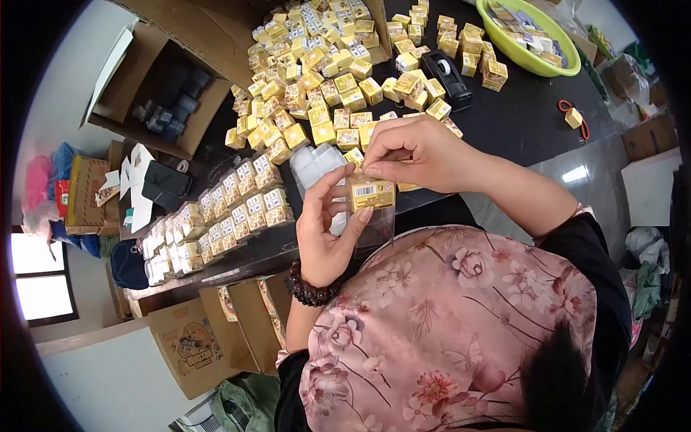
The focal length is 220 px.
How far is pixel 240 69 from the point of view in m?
0.40

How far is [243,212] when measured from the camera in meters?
0.49

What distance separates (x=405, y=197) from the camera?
463 mm

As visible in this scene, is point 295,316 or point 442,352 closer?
point 442,352

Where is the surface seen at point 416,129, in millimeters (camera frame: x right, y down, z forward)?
(57, -80, 176)

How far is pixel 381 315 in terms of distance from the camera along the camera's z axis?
22.0 cm

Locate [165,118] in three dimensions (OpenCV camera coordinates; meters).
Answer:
(-0.663, -0.366, 0.511)

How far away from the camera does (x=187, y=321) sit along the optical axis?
2.943 ft

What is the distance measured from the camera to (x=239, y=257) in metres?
0.57

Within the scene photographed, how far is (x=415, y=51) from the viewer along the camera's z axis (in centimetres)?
40.5

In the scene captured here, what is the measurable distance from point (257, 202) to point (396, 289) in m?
0.39

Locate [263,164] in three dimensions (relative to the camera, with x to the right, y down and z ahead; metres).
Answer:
(-0.207, -0.133, 0.482)

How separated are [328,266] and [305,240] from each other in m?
0.04

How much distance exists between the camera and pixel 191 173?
62.8cm

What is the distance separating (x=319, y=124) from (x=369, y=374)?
1.560 feet

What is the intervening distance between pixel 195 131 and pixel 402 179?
2.631 feet

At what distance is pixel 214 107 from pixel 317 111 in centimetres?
44.9

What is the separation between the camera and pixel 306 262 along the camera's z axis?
0.25 metres

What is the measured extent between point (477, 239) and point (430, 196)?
239mm
